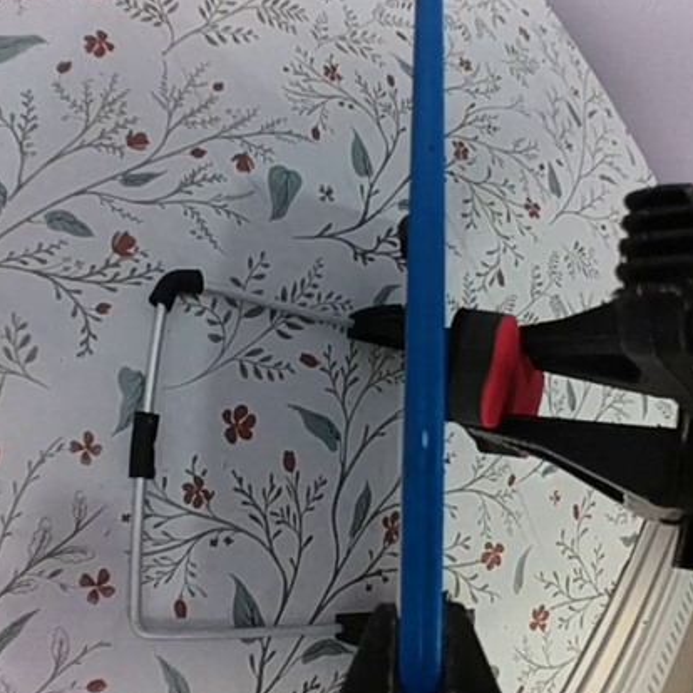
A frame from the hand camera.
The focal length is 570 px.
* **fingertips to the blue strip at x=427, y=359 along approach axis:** 0.8 centimetres
